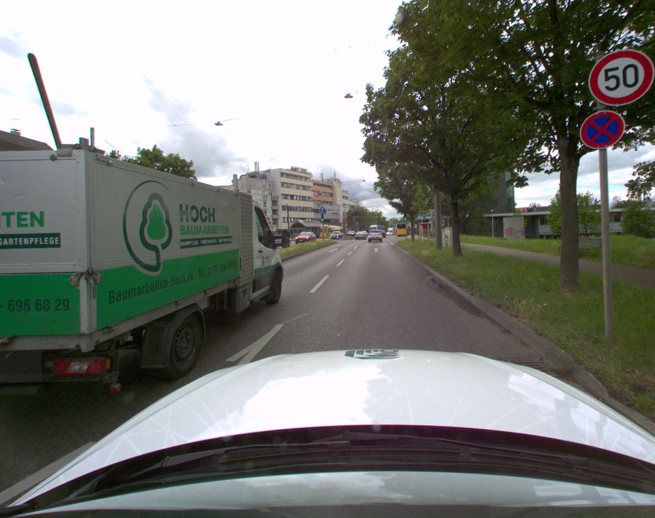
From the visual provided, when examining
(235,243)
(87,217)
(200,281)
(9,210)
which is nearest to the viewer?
(9,210)

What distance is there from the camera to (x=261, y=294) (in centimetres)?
636

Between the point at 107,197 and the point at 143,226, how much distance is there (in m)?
0.46

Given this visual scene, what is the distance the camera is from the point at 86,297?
2.44 metres

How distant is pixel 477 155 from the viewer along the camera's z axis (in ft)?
38.4

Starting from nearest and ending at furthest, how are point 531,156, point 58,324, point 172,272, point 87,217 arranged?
point 58,324 → point 87,217 → point 172,272 → point 531,156

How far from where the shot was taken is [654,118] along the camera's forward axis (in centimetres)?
471

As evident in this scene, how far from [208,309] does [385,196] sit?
25871mm

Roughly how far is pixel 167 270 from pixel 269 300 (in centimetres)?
359

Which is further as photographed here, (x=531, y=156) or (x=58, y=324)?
(x=531, y=156)

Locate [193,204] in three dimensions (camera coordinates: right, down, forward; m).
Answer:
(-1.41, -0.59, 3.71)

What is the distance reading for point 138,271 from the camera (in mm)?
2870

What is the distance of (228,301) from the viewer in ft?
15.8

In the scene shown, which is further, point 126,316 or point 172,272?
point 172,272

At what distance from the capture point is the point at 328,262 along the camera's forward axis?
15.6 m

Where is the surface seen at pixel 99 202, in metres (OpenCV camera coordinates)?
(-1.59, -0.41, 2.52)

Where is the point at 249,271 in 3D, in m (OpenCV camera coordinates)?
(-1.24, 0.18, 5.70)

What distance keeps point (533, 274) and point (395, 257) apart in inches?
374

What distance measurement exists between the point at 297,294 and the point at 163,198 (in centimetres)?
515

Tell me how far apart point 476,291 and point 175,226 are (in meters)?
5.68

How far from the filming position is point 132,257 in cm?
282

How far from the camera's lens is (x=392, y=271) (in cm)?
1165
